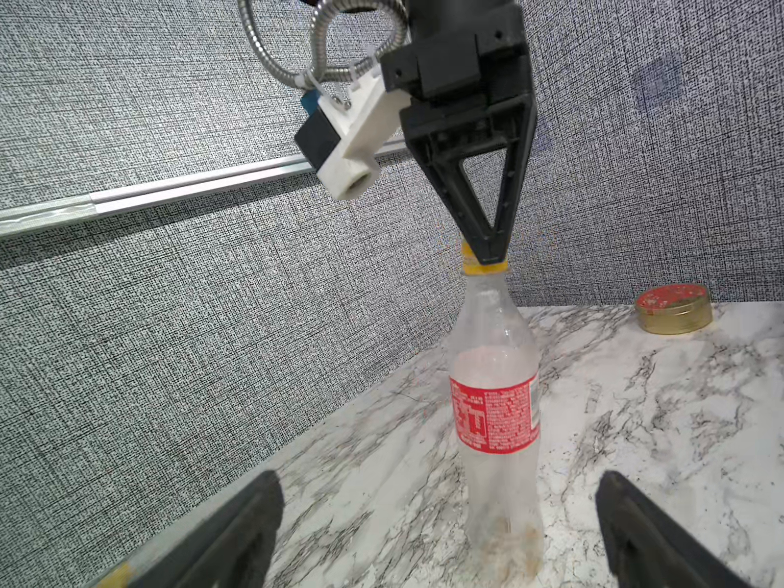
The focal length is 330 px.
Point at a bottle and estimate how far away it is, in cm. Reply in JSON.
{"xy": [492, 348], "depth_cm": 20.1}
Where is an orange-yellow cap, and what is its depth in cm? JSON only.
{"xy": [473, 268], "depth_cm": 20.2}
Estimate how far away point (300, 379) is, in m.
0.684
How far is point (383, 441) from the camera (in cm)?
51.0
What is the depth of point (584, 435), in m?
0.375
